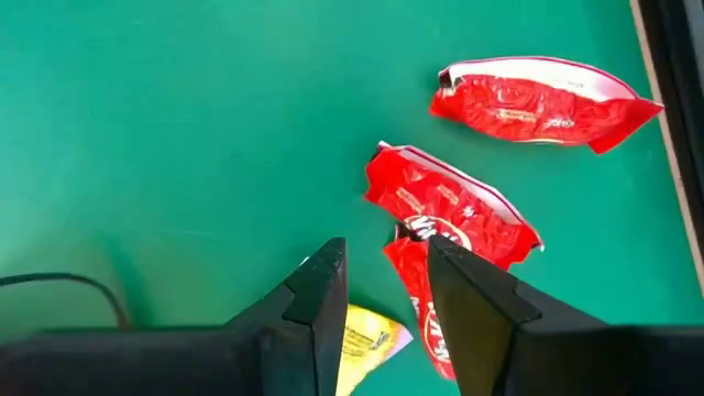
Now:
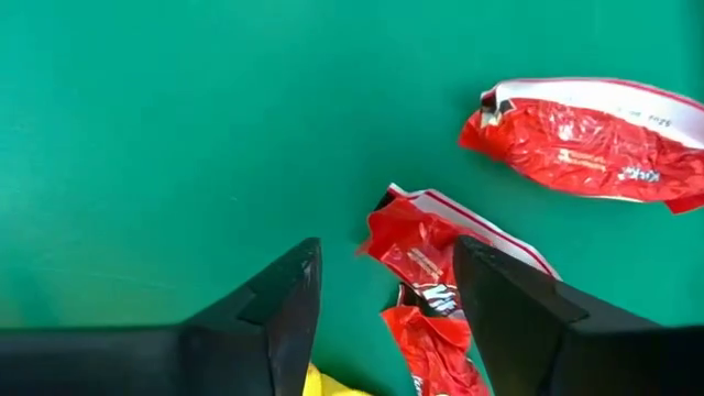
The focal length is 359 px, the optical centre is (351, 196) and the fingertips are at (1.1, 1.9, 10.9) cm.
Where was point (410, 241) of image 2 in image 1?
[397, 183]
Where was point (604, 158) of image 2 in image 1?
[533, 113]
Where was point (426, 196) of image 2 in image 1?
[406, 151]
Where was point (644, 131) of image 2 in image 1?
[563, 92]
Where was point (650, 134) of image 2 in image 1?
[569, 94]
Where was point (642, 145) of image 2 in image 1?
[562, 102]
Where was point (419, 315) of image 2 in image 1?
[410, 242]
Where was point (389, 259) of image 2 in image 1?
[384, 200]
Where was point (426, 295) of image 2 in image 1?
[413, 226]
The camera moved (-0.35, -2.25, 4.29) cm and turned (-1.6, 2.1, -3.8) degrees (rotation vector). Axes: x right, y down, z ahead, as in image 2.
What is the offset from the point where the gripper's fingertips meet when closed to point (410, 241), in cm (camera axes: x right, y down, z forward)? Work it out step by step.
In image 1: (397, 183)
Lens distortion: small
Without the rotation = (397, 183) rotated by (1.6, -2.1, 3.8) degrees = (385, 176)
Disparity in y = 176 - 241 = -65 px
Pixels from centre = 176 - 196 = -20 px
Depth = (focal length · move down - pixels from centre · move ahead) / disparity = (359 · (-2.25) - (-20) · 4.29) / (-65) = (-807.75 - (-85.8)) / (-65) = -721.95 / (-65) = 11.1 cm
Right of the camera = (x - centre x) · depth / focal length = (410 - 351) · 11.1 / 359 = 1.8 cm
Down from the camera = (y - centre y) · depth / focal length = (241 - 196) · 11.1 / 359 = 1.4 cm
Offset = (right, down, depth) - fingertips = (1.8, 1.4, 11.1) - (1.1, 1.9, 10.9) = (0.7, -0.5, 0.2) cm
Is that point where the fingertips would close? yes
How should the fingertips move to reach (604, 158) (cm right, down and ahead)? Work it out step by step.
In image 1: (533, 113)
Lens distortion: small
Without the rotation = (533, 113) rotated by (1.6, -2.1, 3.8) degrees = (523, 116)
Disparity in x = 523 - 604 = -81 px
Pixels from centre = 523 - 351 = 172 px
Depth = (focal length · move right - pixels from centre · move ahead) / disparity = (359 · (-0.35) - 172 · 4.29) / (-81) = (-125.65 - 737.88) / (-81) = -863.53 / (-81) = 10.7 cm
Right of the camera ≈ 7.7 cm
Down from the camera ≈ -1.1 cm
Offset = (right, down, depth) - fingertips = (7.7, -1.1, 10.7) - (1.1, 1.9, 10.9) = (6.6, -3.0, -0.2) cm
Is that point where the fingertips would close? no
